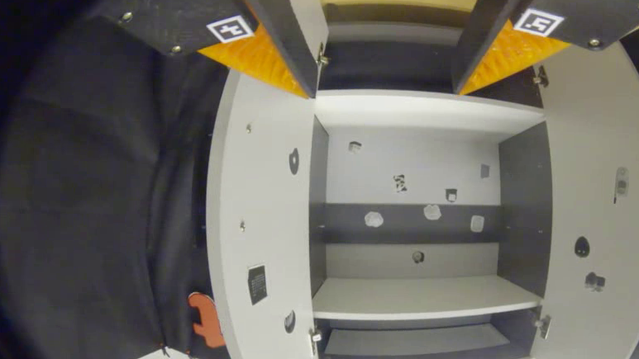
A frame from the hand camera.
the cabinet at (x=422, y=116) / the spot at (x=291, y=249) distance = 426 mm.
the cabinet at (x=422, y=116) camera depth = 550 mm.
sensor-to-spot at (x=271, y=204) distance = 311 mm.
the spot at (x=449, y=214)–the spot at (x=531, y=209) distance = 264 mm.
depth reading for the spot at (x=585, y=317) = 190 mm.
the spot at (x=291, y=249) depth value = 371 mm.
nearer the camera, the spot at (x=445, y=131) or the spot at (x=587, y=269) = The spot at (x=587, y=269).
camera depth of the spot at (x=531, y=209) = 442 mm.
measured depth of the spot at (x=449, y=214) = 686 mm.
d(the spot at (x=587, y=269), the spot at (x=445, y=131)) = 515 mm.
